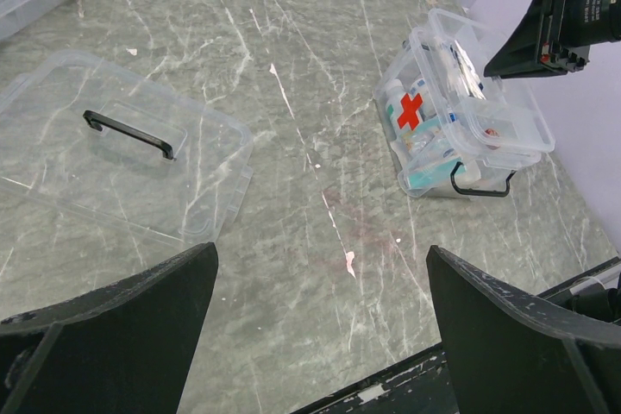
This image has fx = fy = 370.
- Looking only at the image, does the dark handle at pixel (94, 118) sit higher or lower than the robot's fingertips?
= higher
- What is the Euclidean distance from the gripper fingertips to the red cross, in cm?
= 41.5
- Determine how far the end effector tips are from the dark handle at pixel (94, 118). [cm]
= 29.4
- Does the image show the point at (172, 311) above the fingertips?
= no
